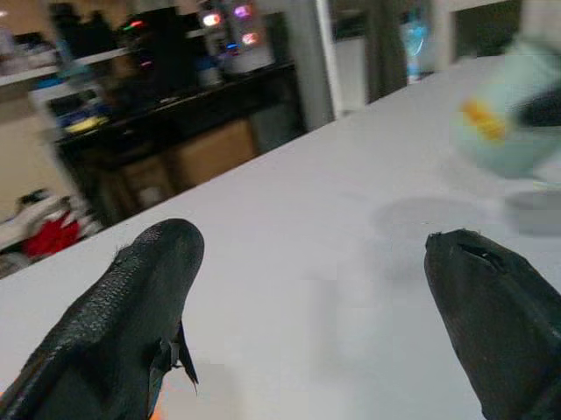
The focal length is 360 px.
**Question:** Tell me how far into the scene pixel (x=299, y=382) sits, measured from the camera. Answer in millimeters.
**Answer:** 230

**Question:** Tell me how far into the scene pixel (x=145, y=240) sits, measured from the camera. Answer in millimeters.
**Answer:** 81

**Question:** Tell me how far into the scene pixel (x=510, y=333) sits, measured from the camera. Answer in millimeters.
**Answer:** 69

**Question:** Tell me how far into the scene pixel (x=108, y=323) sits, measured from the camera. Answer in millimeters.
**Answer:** 61

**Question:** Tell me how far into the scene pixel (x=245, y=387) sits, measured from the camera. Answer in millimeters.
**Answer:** 235

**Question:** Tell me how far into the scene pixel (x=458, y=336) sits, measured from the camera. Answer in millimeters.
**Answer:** 85

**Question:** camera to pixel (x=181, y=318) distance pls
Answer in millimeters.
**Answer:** 95

